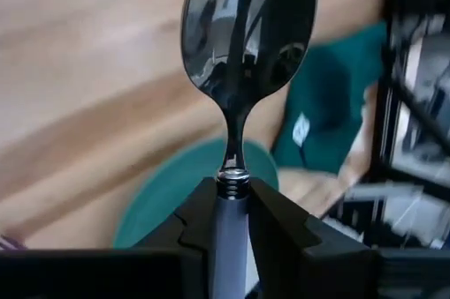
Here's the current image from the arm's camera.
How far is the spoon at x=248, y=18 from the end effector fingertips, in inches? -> 2.4in
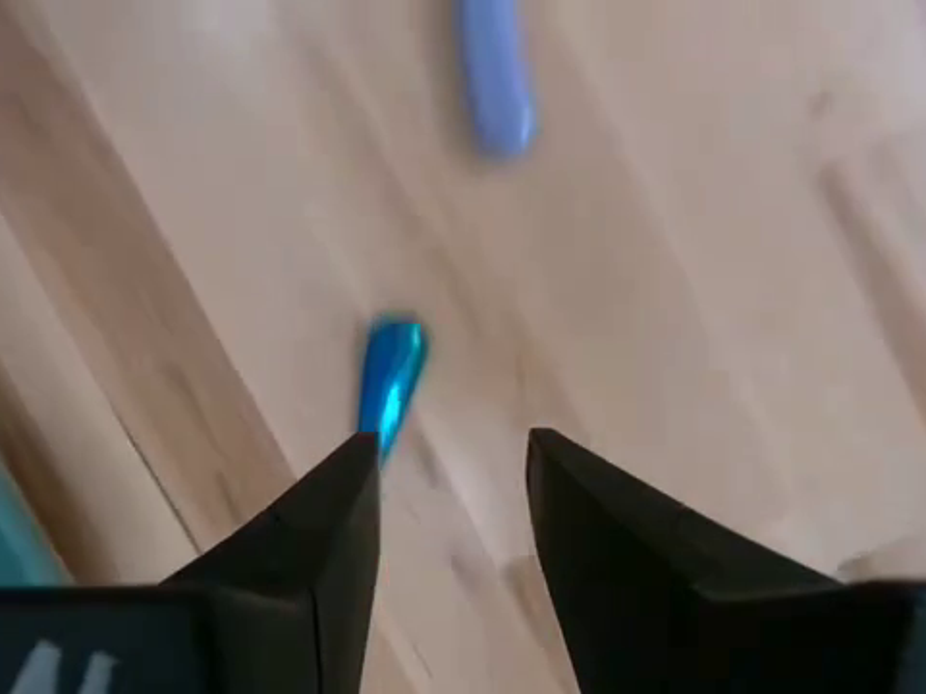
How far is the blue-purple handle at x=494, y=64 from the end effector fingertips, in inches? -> 4.7in
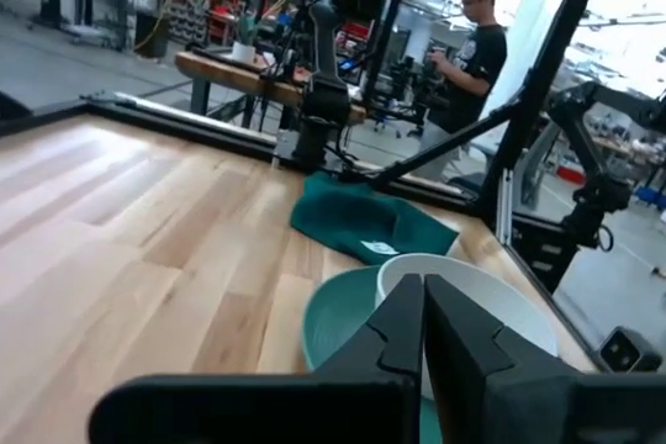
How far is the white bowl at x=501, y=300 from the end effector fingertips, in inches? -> 11.4in
